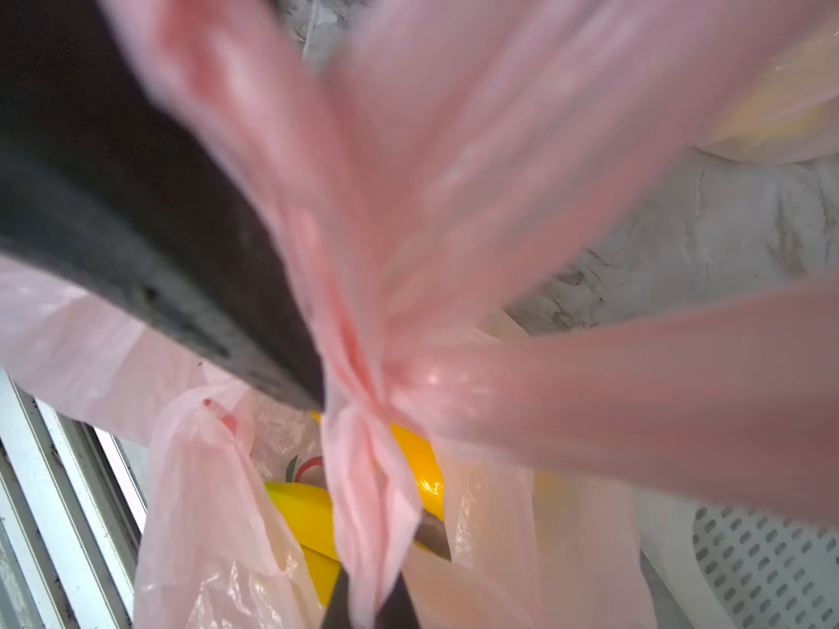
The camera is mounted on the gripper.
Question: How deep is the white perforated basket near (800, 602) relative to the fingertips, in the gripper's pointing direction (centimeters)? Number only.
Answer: 9.4

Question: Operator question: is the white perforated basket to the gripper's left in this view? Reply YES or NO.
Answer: NO

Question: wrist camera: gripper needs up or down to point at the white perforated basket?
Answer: down

